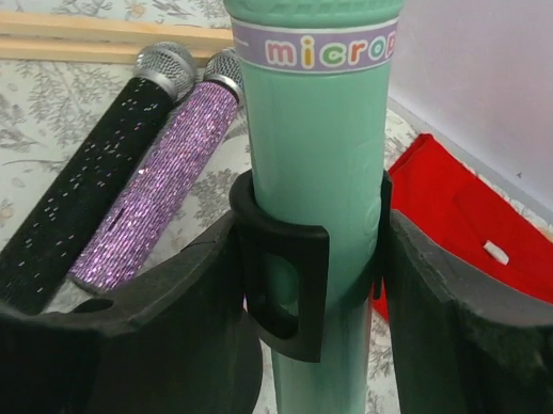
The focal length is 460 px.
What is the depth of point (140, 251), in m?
0.31
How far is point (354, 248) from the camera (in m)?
0.12
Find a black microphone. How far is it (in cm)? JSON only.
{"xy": [21, 280], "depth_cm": 26.7}
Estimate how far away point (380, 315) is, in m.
0.38
